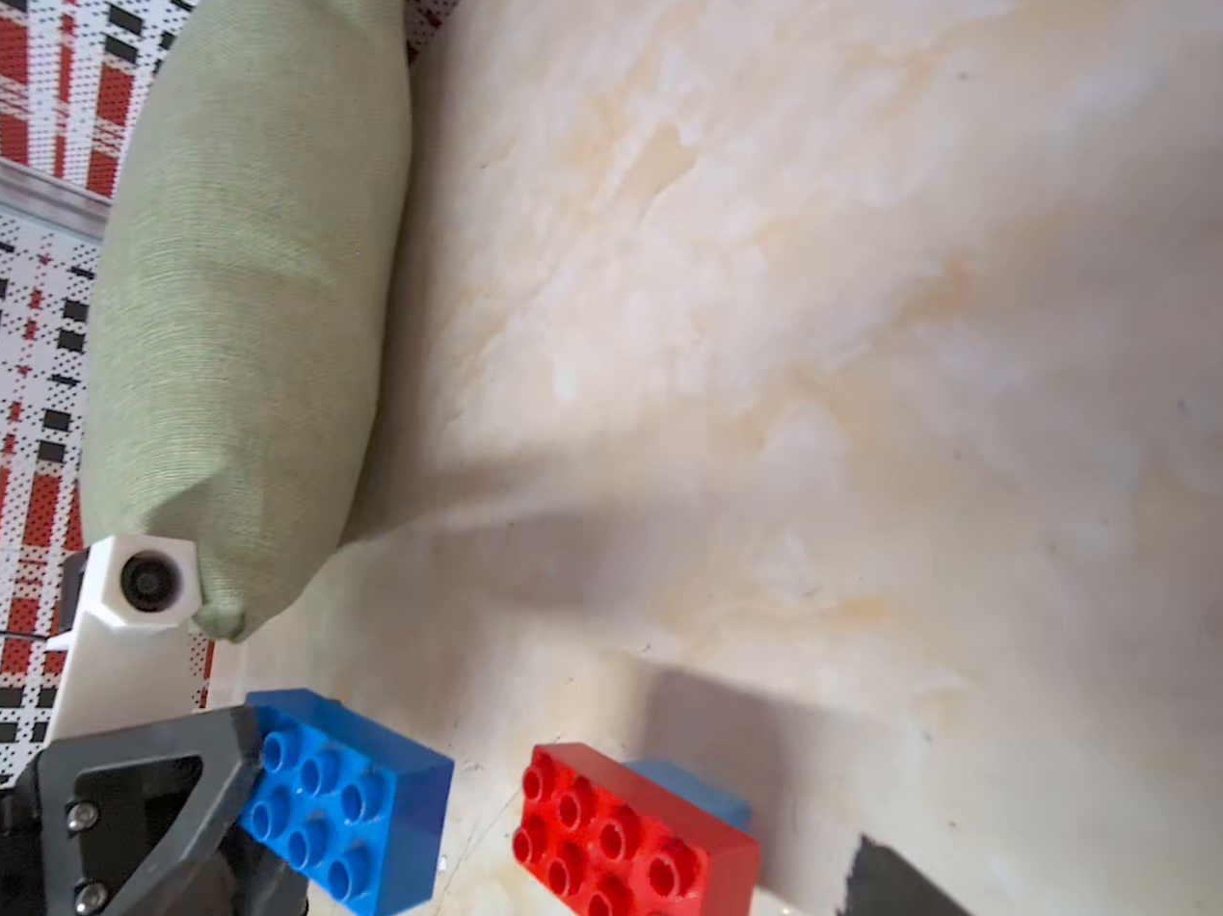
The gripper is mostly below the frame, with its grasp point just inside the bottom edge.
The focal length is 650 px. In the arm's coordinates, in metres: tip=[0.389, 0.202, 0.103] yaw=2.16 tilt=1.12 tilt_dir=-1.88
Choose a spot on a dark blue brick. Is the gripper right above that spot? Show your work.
Dark blue brick: pixel (346, 809)
Where the gripper would land: (860, 855)
Offset right in the image: about -0.063 m
Offset up in the image: about 0.008 m
Image right, in the arm's axes = (cos(yaw), sin(yaw)) = (cos(2.16), sin(2.16)) = (-0.556, 0.831)
Image up, in the arm's axes = (-sin(yaw), cos(yaw)) = (-0.831, -0.556)
Move = offset right * image right + offset up * image up = -0.063 * (-0.556, 0.831) + 0.008 * (-0.831, -0.556) = (0.028, -0.057) m
Goal = tip + move = (0.389, 0.202) + (0.028, -0.057) = (0.417, 0.145) m
Distance to move = sqrt(0.028^2 + (-0.057)^2) = 0.064 m
Lined up (within 0.02 m)? 0.064 >= 0.02, so no
